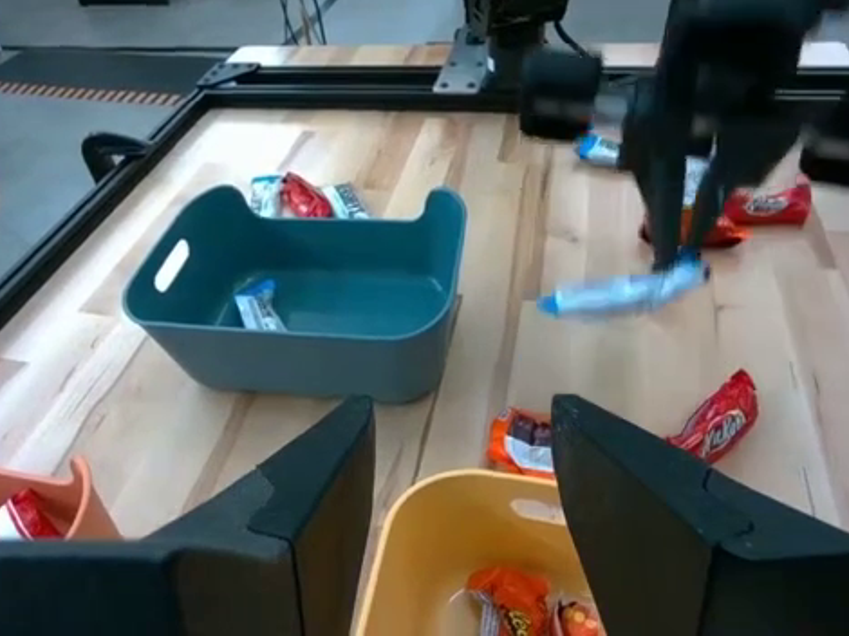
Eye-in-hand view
- If the gripper needs to retreat from the red candy @ (725, 416), does it go right or left from the camera's viewpoint?
[a] left
[b] right
- a
- If you read the photo like a line of Hebrew text, does the red candy @ (725, 416) come after or before the middle?
[a] after
[b] before
- b
